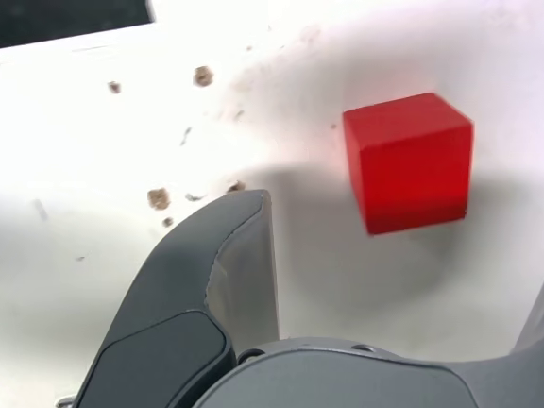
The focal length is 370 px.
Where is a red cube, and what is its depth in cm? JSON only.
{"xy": [410, 144], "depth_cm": 12.9}
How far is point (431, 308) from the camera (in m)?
0.228
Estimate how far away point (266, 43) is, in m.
0.146
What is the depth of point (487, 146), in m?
0.169
